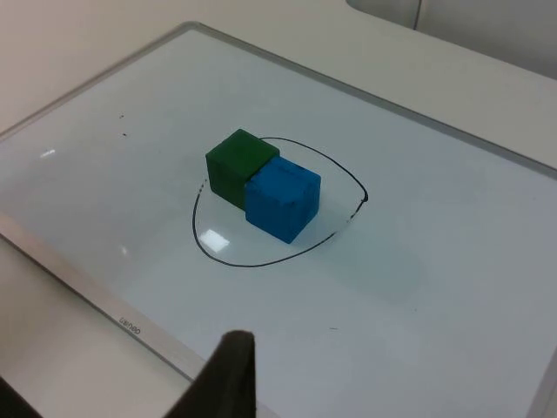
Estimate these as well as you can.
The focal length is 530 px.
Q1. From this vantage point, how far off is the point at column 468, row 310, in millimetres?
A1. Seen from the camera, the point at column 468, row 310 lies at a depth of 443 millimetres.

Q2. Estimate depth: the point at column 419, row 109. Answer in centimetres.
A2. In camera coordinates, the point at column 419, row 109 has a depth of 63.0 centimetres.

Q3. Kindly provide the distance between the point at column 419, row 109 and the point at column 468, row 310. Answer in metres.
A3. The actual distance between the point at column 419, row 109 and the point at column 468, row 310 is close to 0.279 metres.

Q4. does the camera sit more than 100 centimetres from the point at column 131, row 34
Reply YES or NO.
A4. NO.

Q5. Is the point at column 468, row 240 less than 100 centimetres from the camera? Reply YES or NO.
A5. YES.

